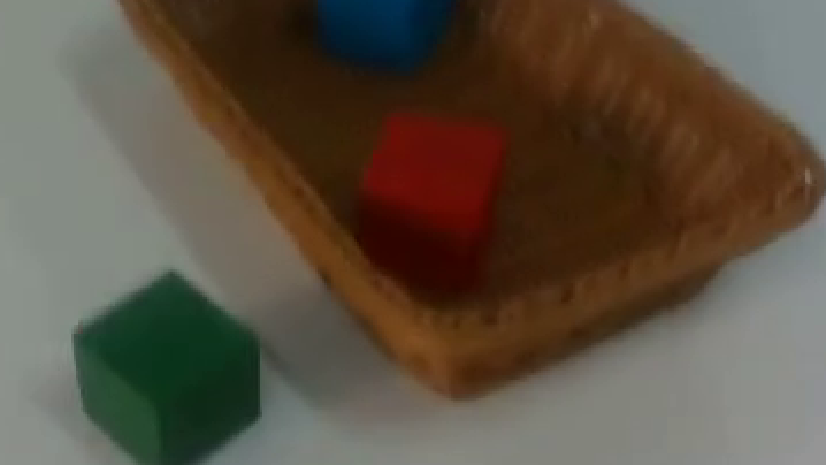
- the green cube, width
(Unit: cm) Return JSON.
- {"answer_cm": 6.8}
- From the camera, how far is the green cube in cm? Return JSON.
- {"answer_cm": 49.7}
